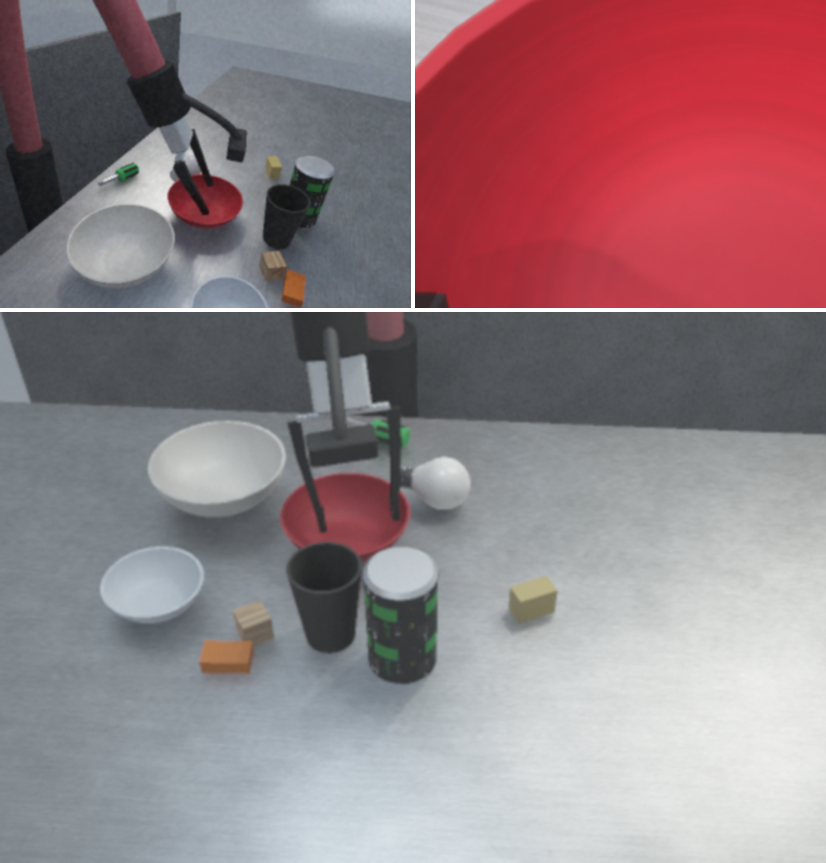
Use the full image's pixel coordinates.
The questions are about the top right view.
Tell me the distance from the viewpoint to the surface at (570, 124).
The distance from the camera to the surface at (570, 124) comes out to 13.2 cm.

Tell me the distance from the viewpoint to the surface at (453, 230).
The distance from the camera to the surface at (453, 230) comes out to 13.1 cm.

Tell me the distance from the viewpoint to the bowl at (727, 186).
The distance from the camera to the bowl at (727, 186) comes out to 13.8 cm.

